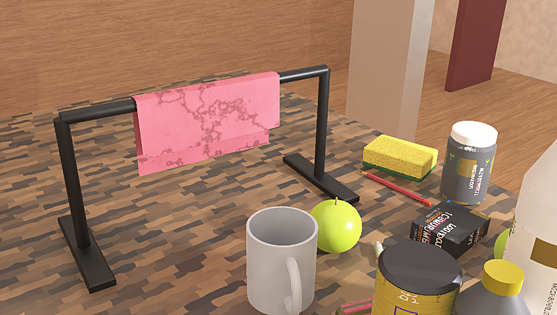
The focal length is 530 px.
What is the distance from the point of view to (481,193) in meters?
0.756

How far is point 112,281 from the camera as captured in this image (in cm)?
59.9

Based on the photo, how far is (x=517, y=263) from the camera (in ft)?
1.536

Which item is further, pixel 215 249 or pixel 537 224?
pixel 215 249

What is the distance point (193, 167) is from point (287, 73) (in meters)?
0.248

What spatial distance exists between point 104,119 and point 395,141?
54.8 cm

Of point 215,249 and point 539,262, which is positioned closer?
point 539,262

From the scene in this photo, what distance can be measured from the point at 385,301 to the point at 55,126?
38.4 centimetres

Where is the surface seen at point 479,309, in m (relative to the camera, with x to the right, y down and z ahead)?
(0.160, 0.121, 0.425)

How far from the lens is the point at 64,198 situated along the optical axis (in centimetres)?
76.9

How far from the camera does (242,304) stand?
581 millimetres

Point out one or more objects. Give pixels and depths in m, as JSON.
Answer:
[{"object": "jar", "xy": [468, 163], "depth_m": 0.732}, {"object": "pencil", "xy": [398, 189], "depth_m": 0.796}, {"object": "sponge", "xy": [400, 157], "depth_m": 0.830}, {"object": "box", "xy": [450, 228], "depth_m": 0.671}]

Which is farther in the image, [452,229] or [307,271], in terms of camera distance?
[452,229]

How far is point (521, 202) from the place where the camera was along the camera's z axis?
45.7 cm

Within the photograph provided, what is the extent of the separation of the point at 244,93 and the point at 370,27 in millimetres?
2154

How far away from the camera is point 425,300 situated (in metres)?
0.448

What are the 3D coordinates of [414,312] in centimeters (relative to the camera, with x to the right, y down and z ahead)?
(11.6, 13.2, 45.5)

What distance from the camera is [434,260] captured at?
0.479 metres
